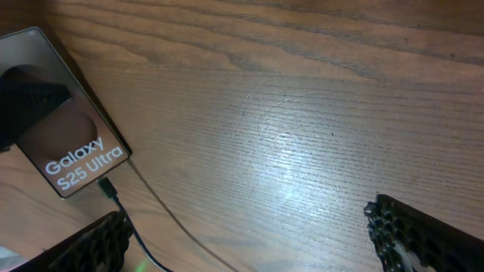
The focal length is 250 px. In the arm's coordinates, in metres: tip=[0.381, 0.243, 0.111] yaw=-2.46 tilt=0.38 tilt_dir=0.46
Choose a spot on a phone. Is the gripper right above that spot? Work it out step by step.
Phone: at (71, 144)
Spot straight below the gripper: (294, 130)
Offset right in the picture ~ -0.227 m
Offset up in the picture ~ -0.034 m
Picture right, in the arm's axes = (cos(yaw), sin(yaw)) = (cos(-2.46), sin(-2.46)) = (-0.777, -0.630)
Picture up, in the arm's axes = (-sin(yaw), cos(yaw)) = (0.630, -0.777)
Move = offset right * picture right + offset up * picture up = -0.227 * (-0.777, -0.630) + (-0.034) * (0.630, -0.777) = (0.155, 0.169) m
Goal = tip + move = (0.381, 0.243) + (0.155, 0.169) = (0.536, 0.412) m
Distance to move = sqrt(0.155**2 + 0.169**2) = 0.229 m
Lined up (within 0.02 m)? 0.229 >= 0.02, so no
